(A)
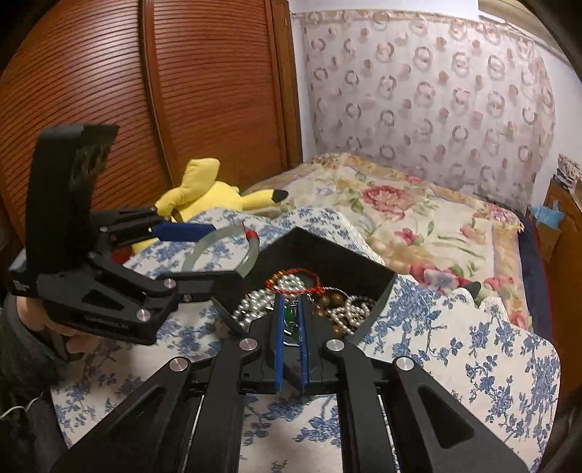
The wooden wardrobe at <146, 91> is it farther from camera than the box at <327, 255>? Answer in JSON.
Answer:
{"value": true}
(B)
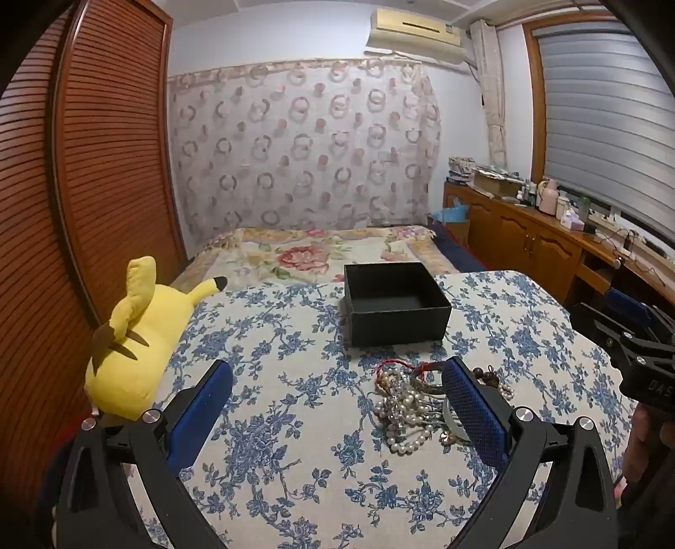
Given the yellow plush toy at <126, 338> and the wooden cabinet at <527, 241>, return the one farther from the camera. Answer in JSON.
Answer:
{"value": "wooden cabinet"}
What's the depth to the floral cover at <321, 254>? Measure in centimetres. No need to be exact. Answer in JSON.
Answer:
{"value_cm": 128}
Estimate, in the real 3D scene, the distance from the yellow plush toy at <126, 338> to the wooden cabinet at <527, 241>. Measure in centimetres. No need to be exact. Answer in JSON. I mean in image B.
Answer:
{"value_cm": 190}
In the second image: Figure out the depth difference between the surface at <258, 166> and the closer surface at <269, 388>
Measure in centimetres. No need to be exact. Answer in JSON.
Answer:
{"value_cm": 163}
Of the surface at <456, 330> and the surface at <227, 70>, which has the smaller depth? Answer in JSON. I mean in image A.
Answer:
{"value": "surface at <456, 330>"}
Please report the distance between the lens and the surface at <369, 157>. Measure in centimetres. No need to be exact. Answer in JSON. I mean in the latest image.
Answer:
{"value_cm": 199}
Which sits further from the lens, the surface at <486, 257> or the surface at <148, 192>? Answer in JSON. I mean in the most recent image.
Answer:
{"value": "surface at <486, 257>"}
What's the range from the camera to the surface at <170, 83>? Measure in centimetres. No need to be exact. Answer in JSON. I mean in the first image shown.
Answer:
{"value_cm": 60}
